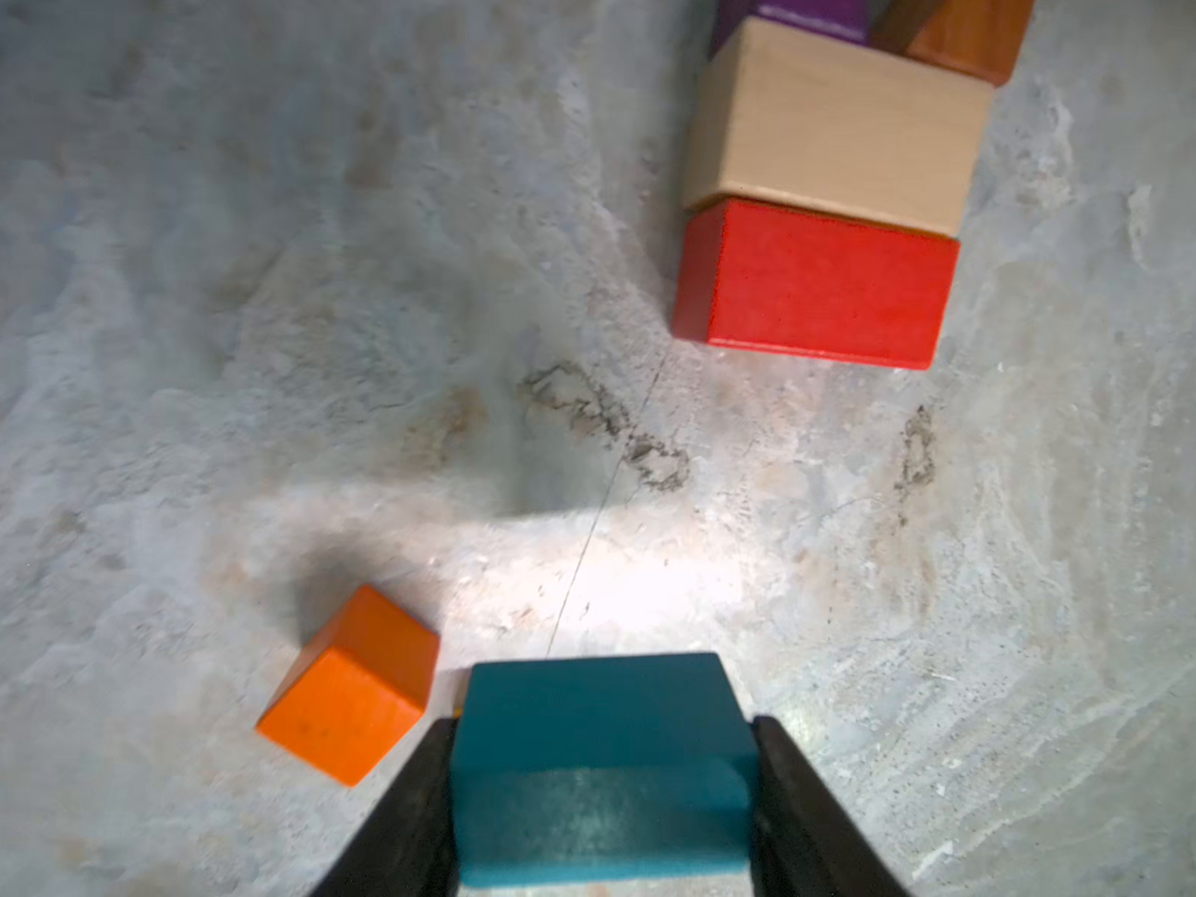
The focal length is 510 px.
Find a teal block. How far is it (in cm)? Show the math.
Position in the image: (604, 759)
Endpoints: (451, 777), (758, 762)
Apparent span = √((758 - 451)² + (777 - 762)²) = 307 px
Physical span ≈ 4.8 cm
Depth = focal length · physical span / apparent span = 510 · 4.8 / 307 = 8.0 cm
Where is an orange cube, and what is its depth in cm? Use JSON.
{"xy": [351, 697], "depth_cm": 12.4}
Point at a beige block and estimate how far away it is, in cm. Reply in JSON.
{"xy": [830, 127], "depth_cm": 10.8}
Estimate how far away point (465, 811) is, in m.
0.077
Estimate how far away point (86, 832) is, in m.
0.154
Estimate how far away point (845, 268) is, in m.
0.116
